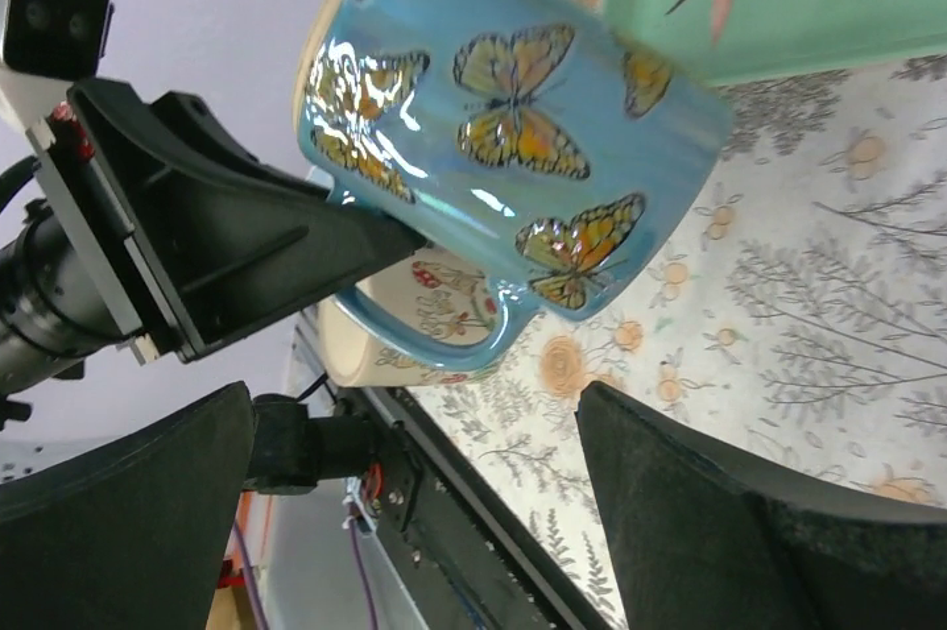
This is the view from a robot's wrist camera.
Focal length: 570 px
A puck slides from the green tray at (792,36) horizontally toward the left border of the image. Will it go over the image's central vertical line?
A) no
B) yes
B) yes

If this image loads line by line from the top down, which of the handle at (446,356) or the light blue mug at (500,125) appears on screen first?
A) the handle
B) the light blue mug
B) the light blue mug

